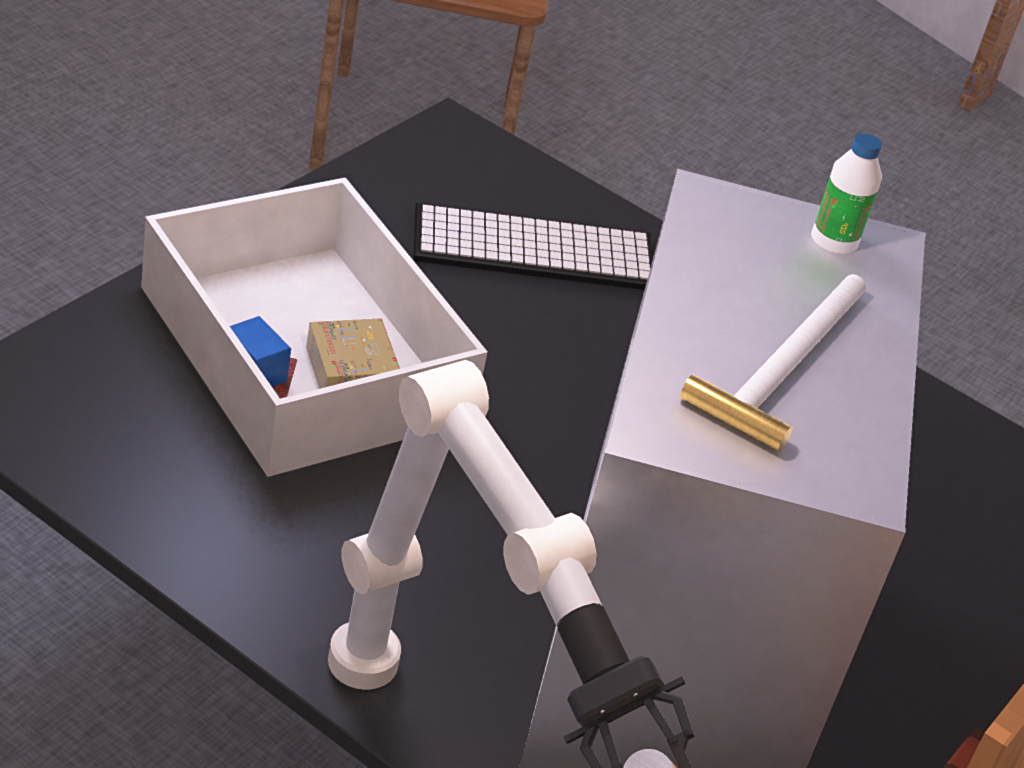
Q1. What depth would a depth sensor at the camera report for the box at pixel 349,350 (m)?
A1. 2.60

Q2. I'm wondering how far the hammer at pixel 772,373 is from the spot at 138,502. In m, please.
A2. 0.85

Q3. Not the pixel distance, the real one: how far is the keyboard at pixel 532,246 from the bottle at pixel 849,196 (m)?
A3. 0.85

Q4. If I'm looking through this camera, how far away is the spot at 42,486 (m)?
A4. 2.38

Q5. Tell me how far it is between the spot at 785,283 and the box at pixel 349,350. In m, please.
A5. 0.71

